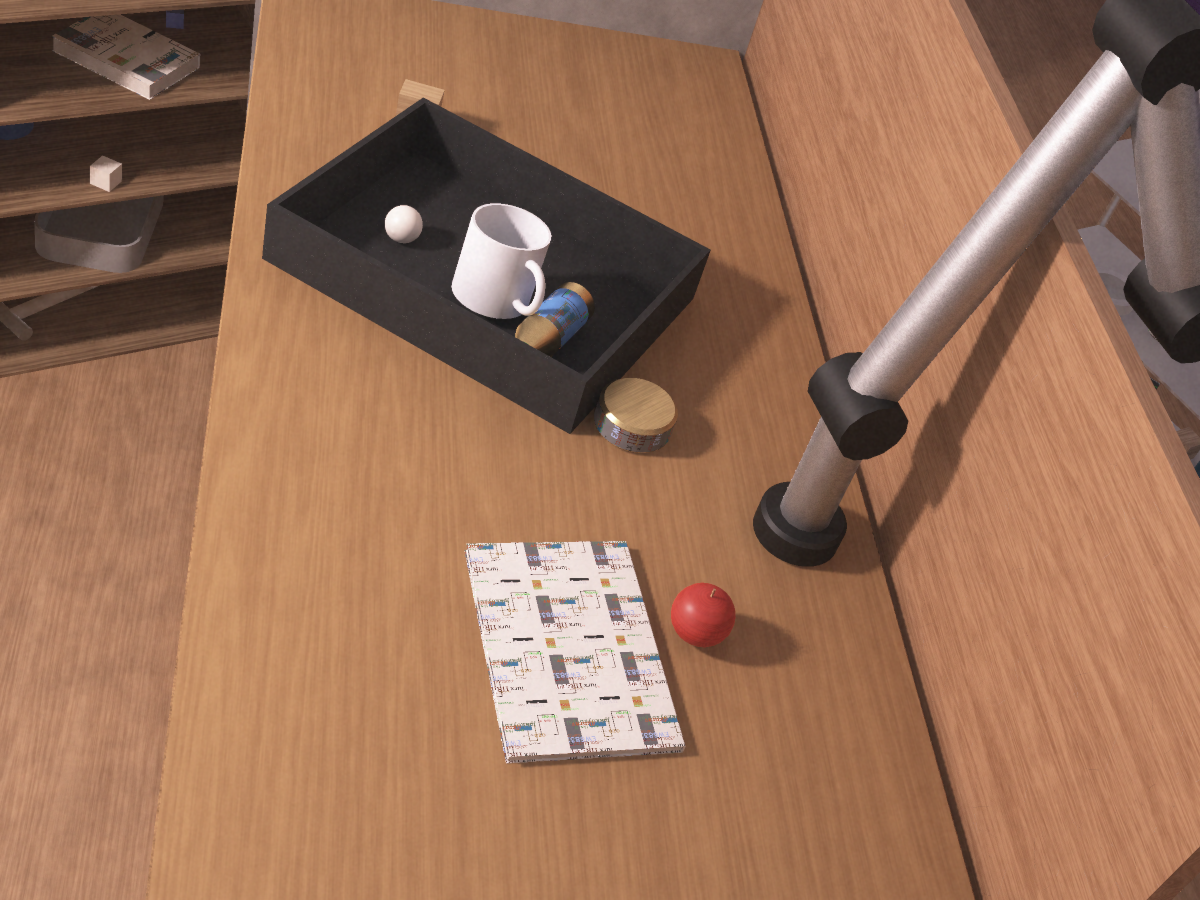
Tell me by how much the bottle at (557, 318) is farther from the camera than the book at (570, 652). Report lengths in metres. ~0.26 meters.
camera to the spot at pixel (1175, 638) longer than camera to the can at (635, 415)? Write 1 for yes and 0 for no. 0
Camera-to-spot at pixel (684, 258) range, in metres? ~1.75 meters.
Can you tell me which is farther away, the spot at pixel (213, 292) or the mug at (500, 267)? The spot at pixel (213, 292).
